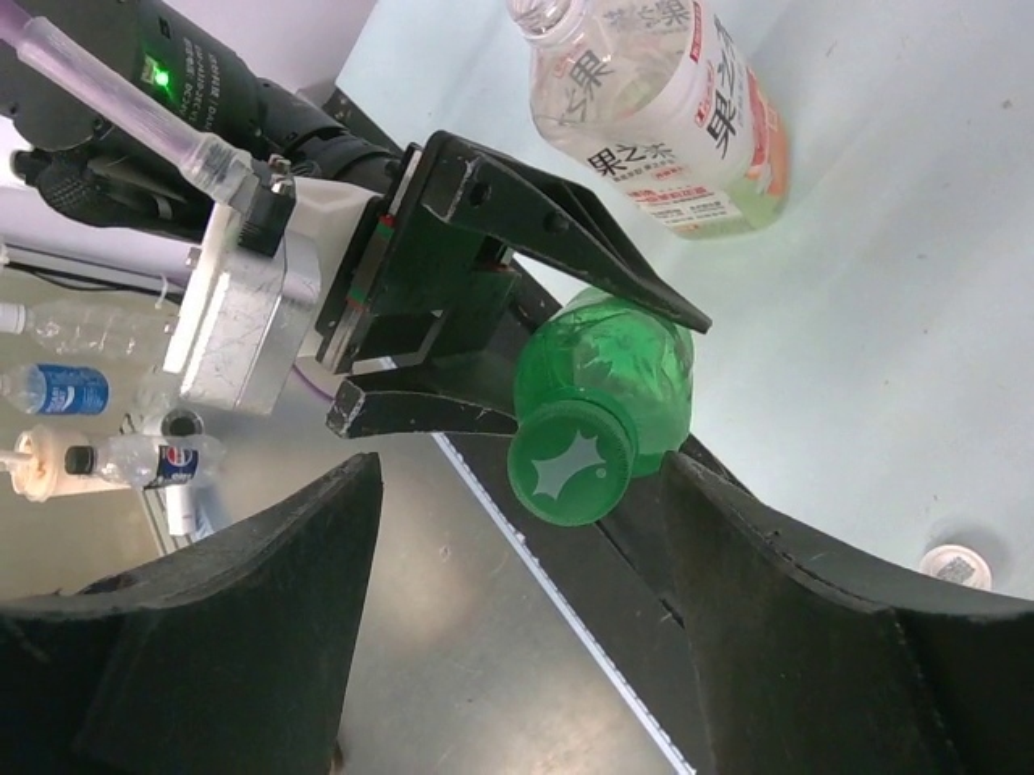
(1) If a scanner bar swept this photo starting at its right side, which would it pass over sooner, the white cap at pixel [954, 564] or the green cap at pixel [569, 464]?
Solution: The white cap.
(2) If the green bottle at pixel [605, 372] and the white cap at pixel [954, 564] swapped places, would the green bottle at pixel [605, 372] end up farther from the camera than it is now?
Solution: Yes.
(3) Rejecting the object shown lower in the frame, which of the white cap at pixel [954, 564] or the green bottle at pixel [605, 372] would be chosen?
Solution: The green bottle.
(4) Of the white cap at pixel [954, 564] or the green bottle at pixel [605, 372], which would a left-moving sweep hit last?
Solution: The green bottle.
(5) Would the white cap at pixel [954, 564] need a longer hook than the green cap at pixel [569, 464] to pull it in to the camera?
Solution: Yes.
